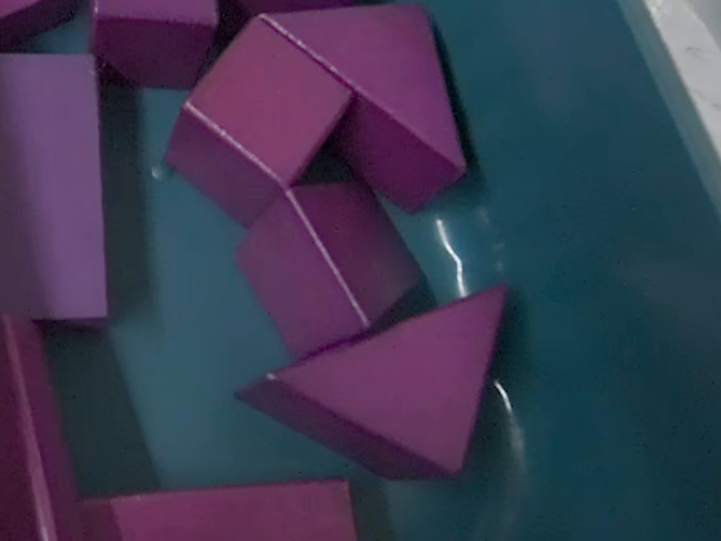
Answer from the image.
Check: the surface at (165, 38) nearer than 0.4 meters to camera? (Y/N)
Y

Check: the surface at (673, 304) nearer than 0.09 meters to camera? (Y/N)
N

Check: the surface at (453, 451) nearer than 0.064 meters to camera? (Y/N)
N

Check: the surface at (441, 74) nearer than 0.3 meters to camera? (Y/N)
Y

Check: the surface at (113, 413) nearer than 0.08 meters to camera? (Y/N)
N

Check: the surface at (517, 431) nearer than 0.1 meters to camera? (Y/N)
N

